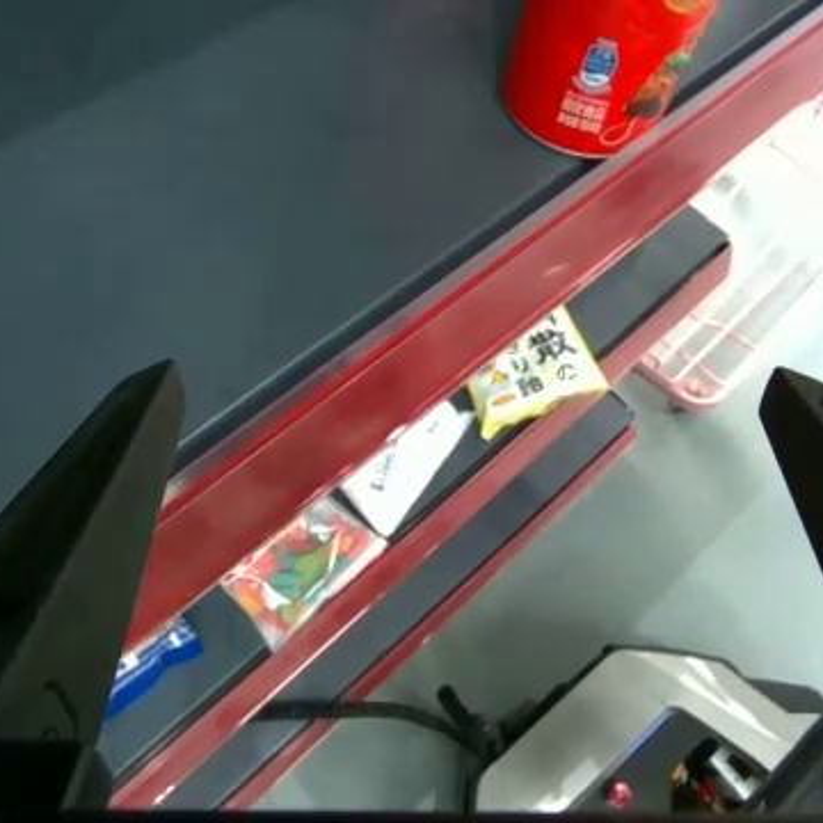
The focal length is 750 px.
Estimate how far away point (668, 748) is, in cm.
89.4
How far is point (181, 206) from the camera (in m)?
0.262
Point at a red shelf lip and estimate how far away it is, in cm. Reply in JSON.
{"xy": [289, 456], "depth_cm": 24.3}
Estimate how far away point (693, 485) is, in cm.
125.5
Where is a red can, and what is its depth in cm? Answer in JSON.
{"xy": [602, 49], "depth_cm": 24.8}
